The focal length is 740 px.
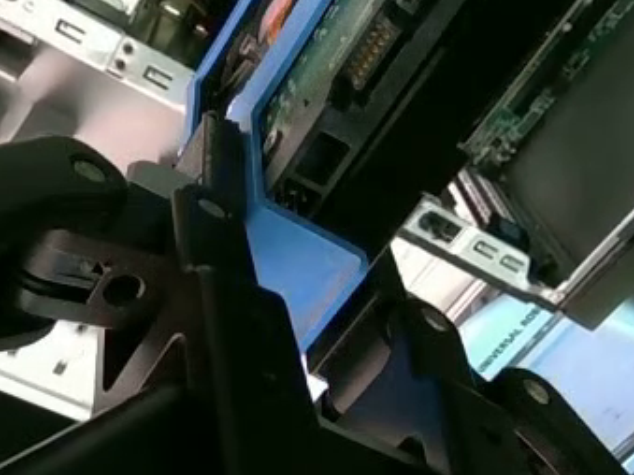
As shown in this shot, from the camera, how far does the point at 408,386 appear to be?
0.116 m

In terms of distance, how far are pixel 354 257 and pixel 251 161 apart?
29mm

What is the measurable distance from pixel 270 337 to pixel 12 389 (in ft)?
1.820

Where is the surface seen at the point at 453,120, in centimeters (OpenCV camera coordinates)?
(2.4, -2.1, 13.8)

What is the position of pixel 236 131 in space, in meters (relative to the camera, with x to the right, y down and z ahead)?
(-0.018, -0.023, 0.161)

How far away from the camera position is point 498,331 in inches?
21.13

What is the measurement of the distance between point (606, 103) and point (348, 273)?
0.337m

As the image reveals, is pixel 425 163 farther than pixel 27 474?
Yes

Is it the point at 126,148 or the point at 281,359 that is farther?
the point at 126,148

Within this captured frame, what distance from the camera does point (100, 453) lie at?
73mm

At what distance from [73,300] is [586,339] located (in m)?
0.513

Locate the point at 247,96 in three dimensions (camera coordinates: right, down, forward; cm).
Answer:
(-1.6, -3.3, 17.2)

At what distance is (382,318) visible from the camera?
0.136 metres

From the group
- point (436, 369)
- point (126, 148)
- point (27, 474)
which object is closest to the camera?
point (27, 474)

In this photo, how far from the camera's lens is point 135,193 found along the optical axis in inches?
4.61

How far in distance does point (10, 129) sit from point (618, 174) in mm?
354

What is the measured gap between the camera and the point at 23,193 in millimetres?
96

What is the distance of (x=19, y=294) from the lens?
101mm

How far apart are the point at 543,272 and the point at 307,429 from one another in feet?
1.061

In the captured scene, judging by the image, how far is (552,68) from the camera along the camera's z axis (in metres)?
0.465

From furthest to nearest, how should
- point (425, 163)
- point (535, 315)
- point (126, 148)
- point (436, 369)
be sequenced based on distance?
point (535, 315) → point (126, 148) → point (425, 163) → point (436, 369)

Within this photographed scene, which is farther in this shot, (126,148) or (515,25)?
(126,148)

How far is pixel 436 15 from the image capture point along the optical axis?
0.130 m
